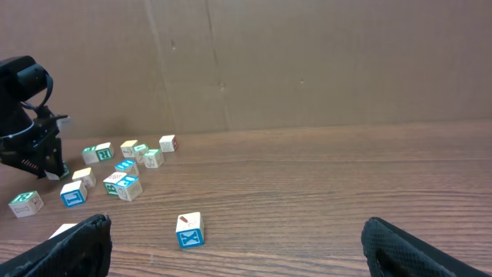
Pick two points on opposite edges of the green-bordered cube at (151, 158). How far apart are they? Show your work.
True size ≈ 3.9 cm
Endpoints: (144, 158), (163, 158)
Size in the image = 163 - 144 = 19 px
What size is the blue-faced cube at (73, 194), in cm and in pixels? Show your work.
True size ≈ 4.0 cm
Endpoints: (70, 183), (77, 205)
Size in the image = √((77 - 70)² + (205 - 183)²) = 23 px
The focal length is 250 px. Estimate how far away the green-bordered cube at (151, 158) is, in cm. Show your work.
Depth = focal length × true size / size in the image = 250 × 3.9 / 19 = 51.3 cm
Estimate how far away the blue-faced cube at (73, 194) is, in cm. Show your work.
Depth = focal length × true size / size in the image = 250 × 4.0 / 23 = 43.5 cm
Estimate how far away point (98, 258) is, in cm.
8.1
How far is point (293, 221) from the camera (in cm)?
34.3
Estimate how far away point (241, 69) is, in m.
0.583
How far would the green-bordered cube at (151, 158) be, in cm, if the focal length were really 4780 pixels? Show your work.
Depth = focal length × true size / size in the image = 4780 × 3.9 / 19 = 981.2 cm
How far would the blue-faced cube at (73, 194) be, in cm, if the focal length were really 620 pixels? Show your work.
Depth = focal length × true size / size in the image = 620 × 4.0 / 23 = 107.8 cm
